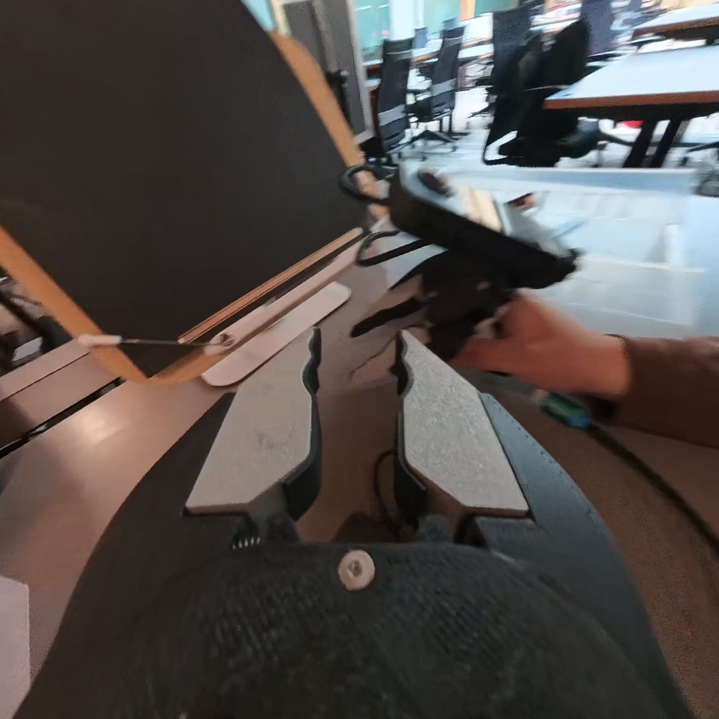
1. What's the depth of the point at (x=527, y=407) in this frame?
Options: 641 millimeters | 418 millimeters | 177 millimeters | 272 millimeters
272 millimeters
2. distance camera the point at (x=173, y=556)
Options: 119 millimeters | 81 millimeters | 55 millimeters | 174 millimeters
55 millimeters
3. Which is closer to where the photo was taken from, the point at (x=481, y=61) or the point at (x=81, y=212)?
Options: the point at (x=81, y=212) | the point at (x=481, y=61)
the point at (x=81, y=212)
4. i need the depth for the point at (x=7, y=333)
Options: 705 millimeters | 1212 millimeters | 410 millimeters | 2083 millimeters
2083 millimeters
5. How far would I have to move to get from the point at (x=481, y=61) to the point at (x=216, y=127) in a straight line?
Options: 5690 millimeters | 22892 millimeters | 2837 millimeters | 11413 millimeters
5690 millimeters
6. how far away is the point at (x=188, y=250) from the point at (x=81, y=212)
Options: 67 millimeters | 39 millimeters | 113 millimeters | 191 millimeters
67 millimeters
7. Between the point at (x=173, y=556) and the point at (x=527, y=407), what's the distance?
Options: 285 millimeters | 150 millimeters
285 millimeters
